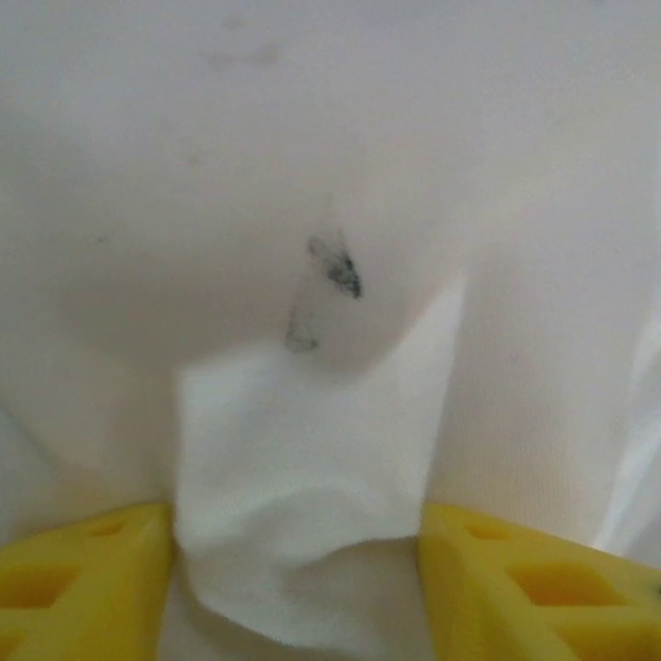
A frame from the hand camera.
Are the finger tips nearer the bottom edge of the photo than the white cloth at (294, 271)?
Yes.
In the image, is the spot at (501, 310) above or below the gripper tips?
Above.
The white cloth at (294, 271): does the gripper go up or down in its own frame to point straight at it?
Up.
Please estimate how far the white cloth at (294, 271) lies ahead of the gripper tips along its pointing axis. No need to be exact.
2 cm.
